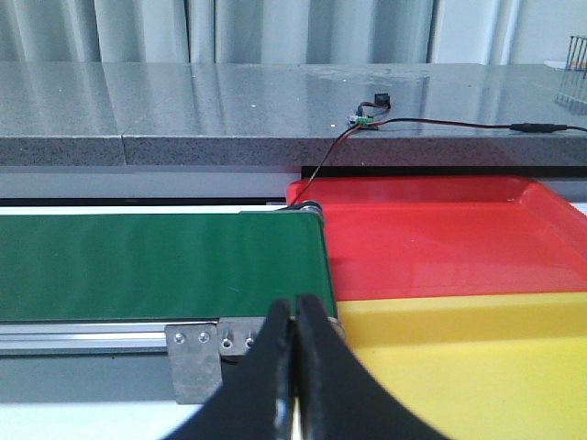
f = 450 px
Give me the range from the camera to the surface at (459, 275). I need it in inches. The camera is 17.9 inches from the surface at (459, 275).
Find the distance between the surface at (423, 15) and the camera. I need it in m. Maybe 1.137 meters.
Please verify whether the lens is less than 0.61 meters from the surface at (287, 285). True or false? True
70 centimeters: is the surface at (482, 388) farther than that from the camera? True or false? False
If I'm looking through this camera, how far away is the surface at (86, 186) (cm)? It's 59.4 centimeters away.
